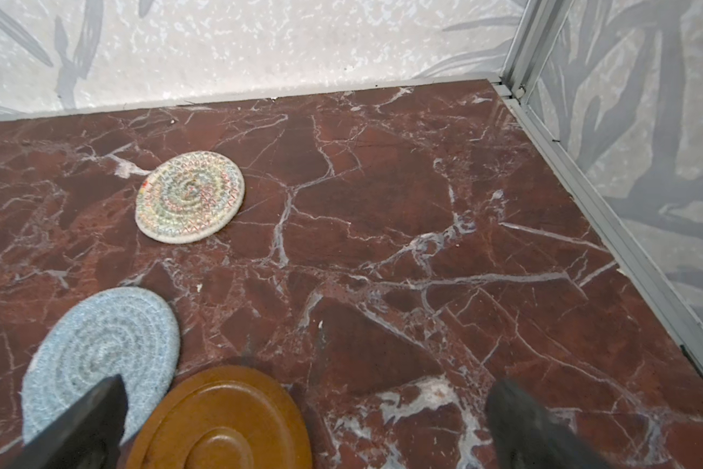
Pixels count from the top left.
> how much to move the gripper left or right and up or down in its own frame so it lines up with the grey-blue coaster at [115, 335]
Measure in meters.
0.134 to the left and 0.126 down
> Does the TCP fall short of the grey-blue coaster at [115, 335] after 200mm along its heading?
No
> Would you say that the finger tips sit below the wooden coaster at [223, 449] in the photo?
No
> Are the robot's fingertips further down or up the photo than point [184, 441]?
Up
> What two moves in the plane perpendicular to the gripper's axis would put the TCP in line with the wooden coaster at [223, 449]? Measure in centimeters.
4.5 to the left and 14.4 down
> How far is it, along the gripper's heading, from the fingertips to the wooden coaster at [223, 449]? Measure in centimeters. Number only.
6.8
